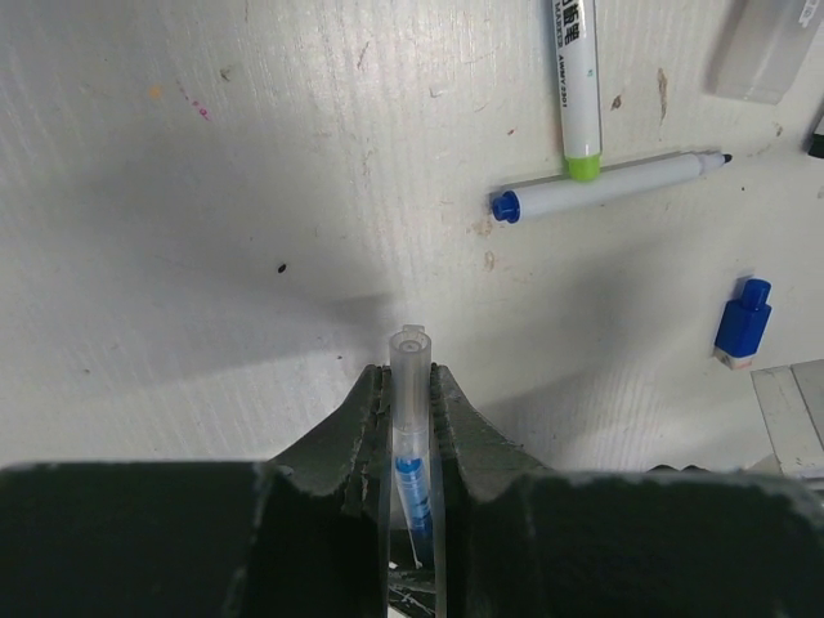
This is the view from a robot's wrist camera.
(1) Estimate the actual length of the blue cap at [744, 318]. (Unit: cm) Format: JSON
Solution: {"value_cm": 3.5}
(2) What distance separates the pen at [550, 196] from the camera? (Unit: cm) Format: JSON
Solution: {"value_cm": 15.0}
